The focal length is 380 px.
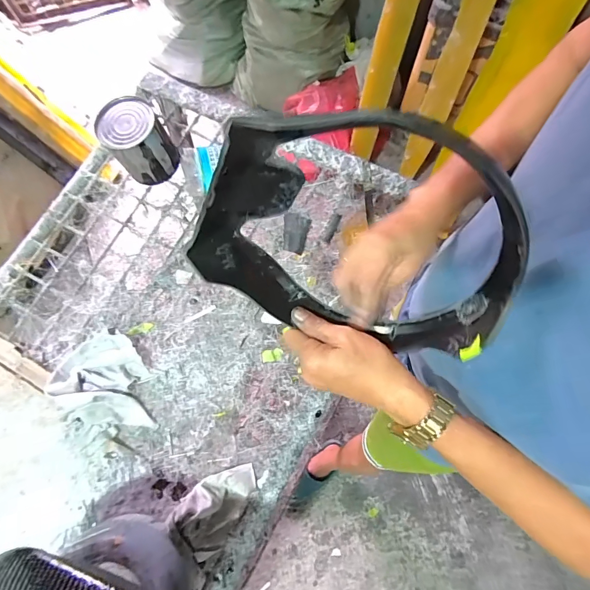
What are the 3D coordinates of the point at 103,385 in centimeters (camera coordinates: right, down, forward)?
(-29.9, 14.1, 58.6)

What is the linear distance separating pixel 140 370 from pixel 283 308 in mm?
348

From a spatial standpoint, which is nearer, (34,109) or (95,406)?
(95,406)

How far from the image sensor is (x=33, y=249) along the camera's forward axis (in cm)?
67.5

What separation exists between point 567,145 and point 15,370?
0.763m

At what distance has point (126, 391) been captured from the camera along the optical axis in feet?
1.932

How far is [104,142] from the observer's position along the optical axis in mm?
592

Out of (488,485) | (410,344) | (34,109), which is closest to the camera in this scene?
(488,485)

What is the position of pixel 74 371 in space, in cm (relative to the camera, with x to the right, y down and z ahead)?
(-34.8, 12.0, 59.1)

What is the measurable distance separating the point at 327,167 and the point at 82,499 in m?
0.655

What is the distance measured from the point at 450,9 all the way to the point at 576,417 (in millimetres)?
1314

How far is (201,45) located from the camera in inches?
63.19

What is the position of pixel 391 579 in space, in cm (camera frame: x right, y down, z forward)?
(28.7, 84.6, 111.5)

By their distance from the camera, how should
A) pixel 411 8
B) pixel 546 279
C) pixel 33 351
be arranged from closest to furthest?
pixel 546 279, pixel 33 351, pixel 411 8

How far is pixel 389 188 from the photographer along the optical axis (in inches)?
25.71

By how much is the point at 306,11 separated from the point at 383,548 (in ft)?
5.716

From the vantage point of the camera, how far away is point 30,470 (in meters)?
0.556

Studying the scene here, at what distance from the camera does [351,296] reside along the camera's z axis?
37.1 cm

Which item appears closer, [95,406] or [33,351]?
[95,406]

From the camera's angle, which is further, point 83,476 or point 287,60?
point 287,60

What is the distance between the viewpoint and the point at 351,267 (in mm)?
365

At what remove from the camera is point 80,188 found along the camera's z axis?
2.300ft

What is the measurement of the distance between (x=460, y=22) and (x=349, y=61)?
61.3 centimetres
